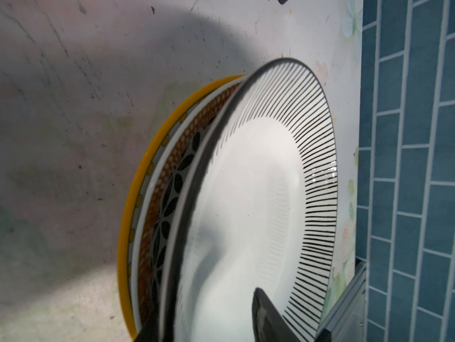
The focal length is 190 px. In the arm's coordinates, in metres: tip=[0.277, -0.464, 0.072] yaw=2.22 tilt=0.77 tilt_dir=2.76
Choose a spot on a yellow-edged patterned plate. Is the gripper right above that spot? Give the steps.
Yellow-edged patterned plate: at (136, 189)
Where the gripper would land: (165, 252)
Offset right in the image ≈ -0.031 m
Offset up in the image ≈ 0.049 m
Image right, in the arm's axes = (cos(yaw), sin(yaw)) = (cos(2.22), sin(2.22)) = (-0.605, 0.797)
Image up, in the arm's axes = (-sin(yaw), cos(yaw)) = (-0.797, -0.605)
Move = offset right · image right + offset up · image up = -0.031 · (-0.605, 0.797) + 0.049 · (-0.797, -0.605) = (-0.020, -0.054) m
Target = tip + move = (0.277, -0.464) + (-0.020, -0.054) = (0.257, -0.518) m
Length of the move = √((-0.020)² + (-0.054)²) = 0.058 m
Lined up (within 0.02 m)? 0.058 ≥ 0.02, so no
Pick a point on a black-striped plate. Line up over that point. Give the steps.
Black-striped plate: at (257, 192)
Where the gripper would land: (165, 252)
Offset right in the image ≈ 0.060 m
Offset up in the image ≈ 0.037 m
Image right, in the arm's axes = (cos(yaw), sin(yaw)) = (cos(2.22), sin(2.22)) = (-0.605, 0.797)
Image up, in the arm's axes = (-sin(yaw), cos(yaw)) = (-0.797, -0.605)
Move = offset right · image right + offset up · image up = 0.060 · (-0.605, 0.797) + 0.037 · (-0.797, -0.605) = (-0.066, 0.025) m
Target = tip + move = (0.277, -0.464) + (-0.066, 0.025) = (0.211, -0.439) m
Length of the move = √((-0.066)² + 0.025²) = 0.071 m
Lined up to begin with (within 0.02 m)? 0.071 ≥ 0.02, so no
